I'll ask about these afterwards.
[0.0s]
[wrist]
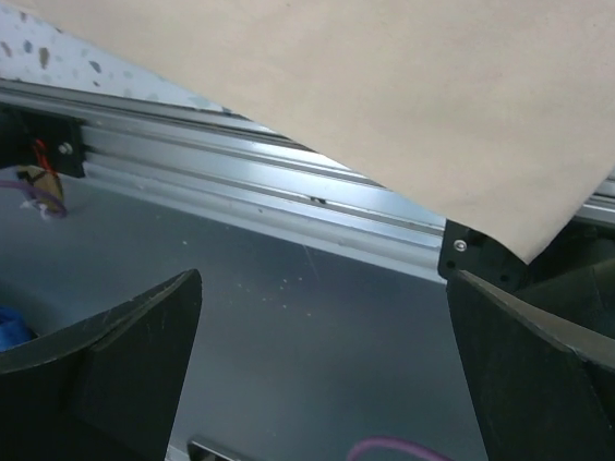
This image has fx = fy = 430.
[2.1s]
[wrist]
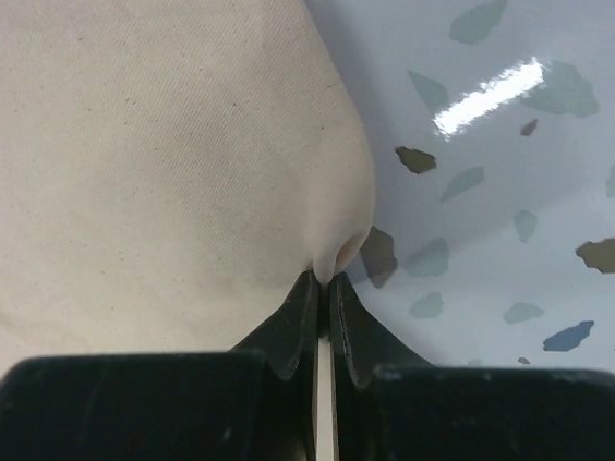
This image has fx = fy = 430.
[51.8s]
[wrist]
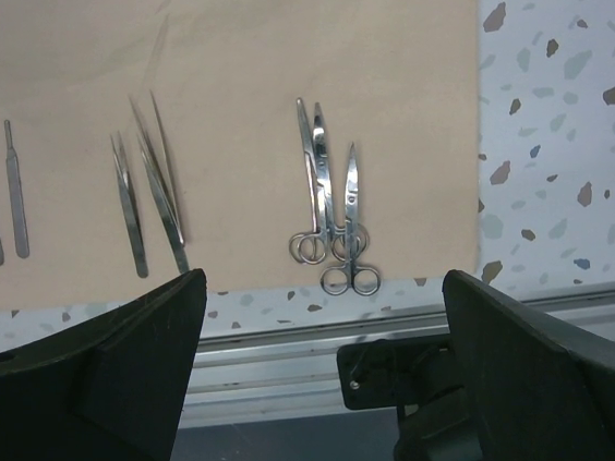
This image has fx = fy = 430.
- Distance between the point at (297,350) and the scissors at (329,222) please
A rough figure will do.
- 135 mm
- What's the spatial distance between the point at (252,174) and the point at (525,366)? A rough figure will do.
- 302 mm
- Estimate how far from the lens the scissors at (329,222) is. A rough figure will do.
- 370 mm
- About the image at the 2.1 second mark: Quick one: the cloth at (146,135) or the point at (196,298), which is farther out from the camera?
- The point at (196,298)
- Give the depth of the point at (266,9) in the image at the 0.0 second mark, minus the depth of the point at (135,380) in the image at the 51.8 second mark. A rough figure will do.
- 227 mm
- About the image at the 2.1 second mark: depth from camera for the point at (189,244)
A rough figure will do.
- 146 mm
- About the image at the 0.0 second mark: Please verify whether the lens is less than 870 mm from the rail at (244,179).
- Yes
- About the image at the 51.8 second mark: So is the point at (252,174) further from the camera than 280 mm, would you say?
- Yes
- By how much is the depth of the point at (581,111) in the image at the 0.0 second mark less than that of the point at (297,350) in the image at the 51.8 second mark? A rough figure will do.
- 169 mm
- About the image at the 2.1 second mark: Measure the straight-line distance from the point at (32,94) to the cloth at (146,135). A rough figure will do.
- 32 mm
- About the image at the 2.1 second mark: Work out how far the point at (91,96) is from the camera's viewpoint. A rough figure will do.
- 121 mm
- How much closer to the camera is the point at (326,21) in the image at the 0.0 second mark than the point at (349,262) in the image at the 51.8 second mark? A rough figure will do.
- 74 mm
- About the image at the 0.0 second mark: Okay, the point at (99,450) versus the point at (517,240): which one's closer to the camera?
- The point at (99,450)
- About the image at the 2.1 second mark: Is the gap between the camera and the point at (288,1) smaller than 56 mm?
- No
